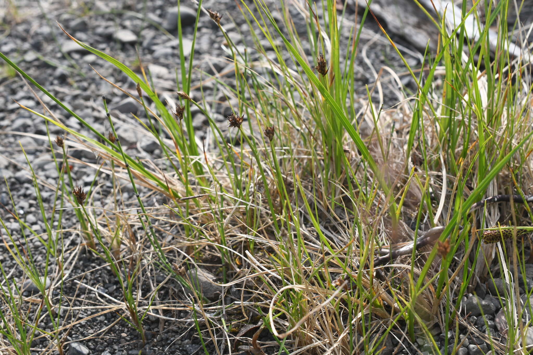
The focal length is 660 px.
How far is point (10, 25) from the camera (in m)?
0.85
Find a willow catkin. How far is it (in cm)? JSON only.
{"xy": [499, 234], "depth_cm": 43.7}
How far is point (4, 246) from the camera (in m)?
0.55
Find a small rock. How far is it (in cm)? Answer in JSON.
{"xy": [183, 15], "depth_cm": 82.6}
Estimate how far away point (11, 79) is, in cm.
74.2
